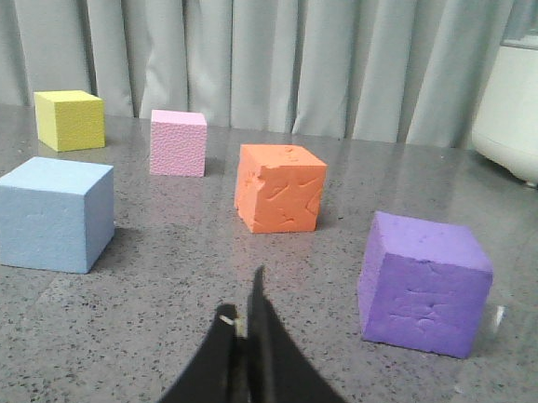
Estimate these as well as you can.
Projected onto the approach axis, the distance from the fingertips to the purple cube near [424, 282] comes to 124 millimeters.
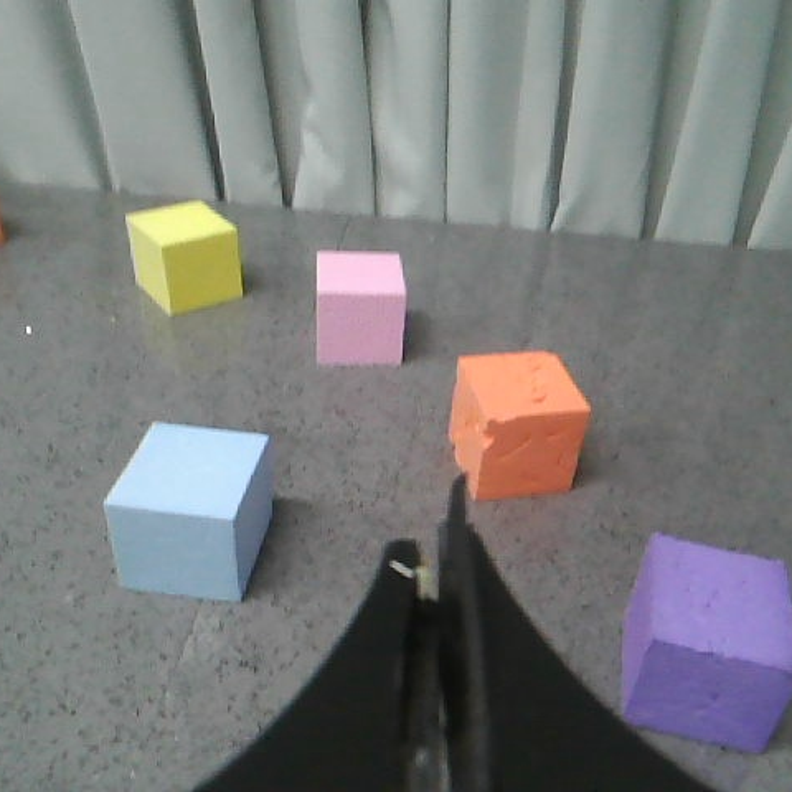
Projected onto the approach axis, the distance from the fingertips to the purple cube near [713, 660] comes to 163 millimeters.
